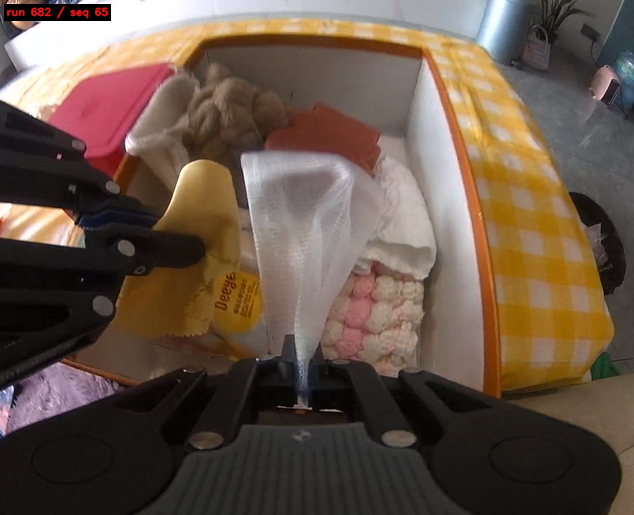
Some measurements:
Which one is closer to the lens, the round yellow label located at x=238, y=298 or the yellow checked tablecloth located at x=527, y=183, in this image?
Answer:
Of the round yellow label located at x=238, y=298 and the yellow checked tablecloth located at x=527, y=183, the camera is closer to the round yellow label.
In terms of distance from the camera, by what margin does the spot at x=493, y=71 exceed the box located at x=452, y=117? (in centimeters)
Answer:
Compared with the box located at x=452, y=117, the spot at x=493, y=71 is farther from the lens by 24.5 cm.
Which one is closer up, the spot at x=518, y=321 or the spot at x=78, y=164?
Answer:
Of the spot at x=518, y=321 and the spot at x=78, y=164, the camera is closer to the spot at x=78, y=164.
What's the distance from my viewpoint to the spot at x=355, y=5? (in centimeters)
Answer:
Relative to the camera, the spot at x=355, y=5 sits at a depth of 129.6 cm.
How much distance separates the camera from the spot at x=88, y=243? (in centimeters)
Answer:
The distance between the lens and the spot at x=88, y=243 is 10.3 cm.
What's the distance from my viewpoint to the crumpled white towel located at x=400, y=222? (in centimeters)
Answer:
Seen from the camera, the crumpled white towel located at x=400, y=222 lies at a depth of 22.5 cm.
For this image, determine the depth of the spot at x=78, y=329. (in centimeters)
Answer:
The distance between the camera and the spot at x=78, y=329 comes out to 7.9 cm.
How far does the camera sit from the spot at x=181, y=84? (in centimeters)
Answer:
From the lens, the spot at x=181, y=84 is about 21.0 cm away.
